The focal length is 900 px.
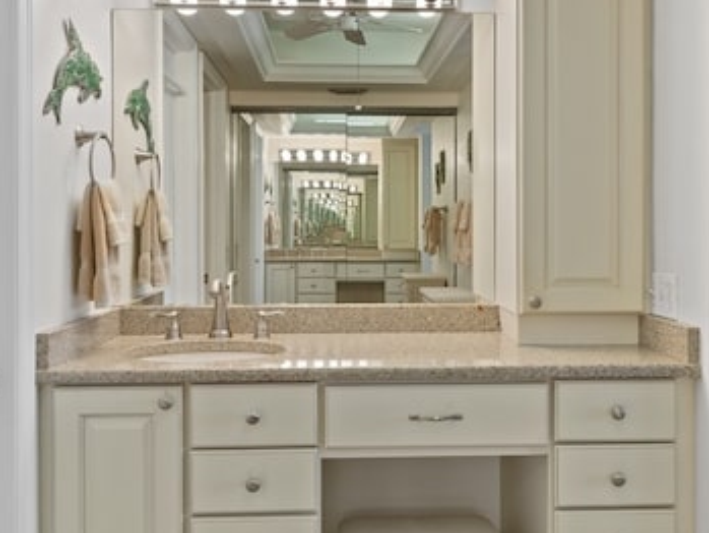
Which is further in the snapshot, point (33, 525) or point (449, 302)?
point (449, 302)

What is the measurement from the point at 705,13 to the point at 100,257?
65.7 inches

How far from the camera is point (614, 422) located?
7.48 feet

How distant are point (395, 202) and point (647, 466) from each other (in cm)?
122

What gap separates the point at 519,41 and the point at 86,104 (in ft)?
4.08

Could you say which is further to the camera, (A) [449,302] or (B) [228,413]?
(A) [449,302]

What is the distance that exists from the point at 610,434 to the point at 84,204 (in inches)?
60.0

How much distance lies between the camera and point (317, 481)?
229 centimetres

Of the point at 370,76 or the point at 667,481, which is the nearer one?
the point at 667,481

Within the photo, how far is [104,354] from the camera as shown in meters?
2.53

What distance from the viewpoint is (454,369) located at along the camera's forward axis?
7.49 feet

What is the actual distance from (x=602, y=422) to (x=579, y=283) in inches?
17.4

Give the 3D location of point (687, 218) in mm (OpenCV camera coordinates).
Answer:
(861, -123, 2281)

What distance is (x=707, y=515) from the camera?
2.21m

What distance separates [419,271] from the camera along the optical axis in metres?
3.02

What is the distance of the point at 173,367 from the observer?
2281 mm

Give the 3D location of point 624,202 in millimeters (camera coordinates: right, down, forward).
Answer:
(774, -183, 2533)

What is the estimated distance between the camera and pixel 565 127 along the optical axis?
2527 millimetres

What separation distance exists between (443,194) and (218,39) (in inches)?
35.6

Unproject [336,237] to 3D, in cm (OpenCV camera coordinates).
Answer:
(-6, -10, 303)

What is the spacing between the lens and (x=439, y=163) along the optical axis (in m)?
3.03
